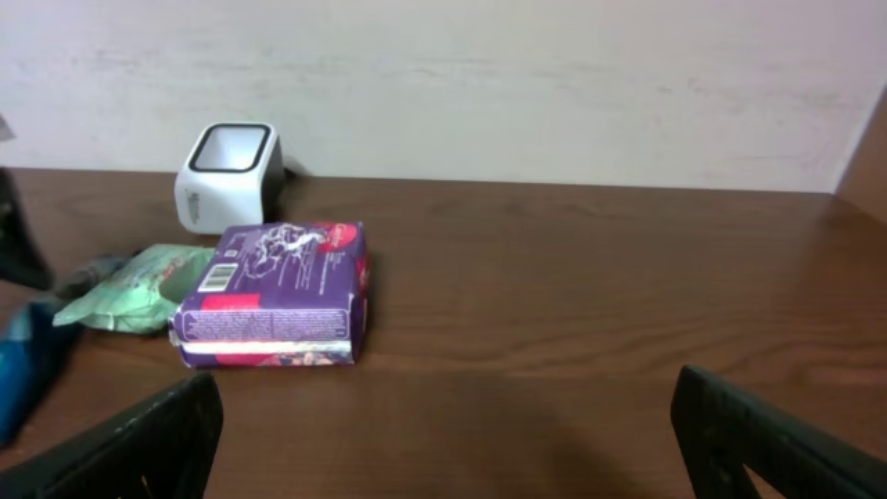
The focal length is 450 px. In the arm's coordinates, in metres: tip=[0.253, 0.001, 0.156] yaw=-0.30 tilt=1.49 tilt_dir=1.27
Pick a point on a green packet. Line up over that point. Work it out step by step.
Green packet: at (133, 300)
Going straight down, the gripper lands: below the picture
Gap right in the picture ≈ -0.217 m
Gap up in the picture ≈ 0.190 m
Picture right, in the arm's axes = (cos(yaw), sin(yaw)) = (cos(-0.30), sin(-0.30)) = (0.955, -0.296)
Picture up, in the arm's axes = (-sin(yaw), cos(yaw)) = (0.296, 0.955)
Move = gap right * picture right + gap up * picture up = -0.217 * (0.955, -0.296) + 0.190 * (0.296, 0.955) = (-0.151, 0.246) m
Goal = tip + move = (0.253, 0.001) + (-0.151, 0.246) = (0.102, 0.247) m
Distance to move = sqrt((-0.151)^2 + 0.246^2) = 0.289 m
Already lined up (within 0.02 m)? 0.289 >= 0.02, so no
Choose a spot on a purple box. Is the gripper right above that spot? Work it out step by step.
Purple box: at (272, 311)
Going straight down, the gripper lands: below the picture
Gap right in the picture ≈ -0.108 m
Gap up in the picture ≈ 0.166 m
Picture right, in the arm's axes = (cos(yaw), sin(yaw)) = (cos(-0.30), sin(-0.30)) = (0.955, -0.296)
Picture up, in the arm's axes = (-sin(yaw), cos(yaw)) = (0.296, 0.955)
Move = gap right * picture right + gap up * picture up = -0.108 * (0.955, -0.296) + 0.166 * (0.296, 0.955) = (-0.054, 0.190) m
Goal = tip + move = (0.253, 0.001) + (-0.054, 0.190) = (0.199, 0.191) m
Distance to move = sqrt((-0.054)^2 + 0.190^2) = 0.198 m
Lined up (within 0.02 m)? 0.198 >= 0.02, so no
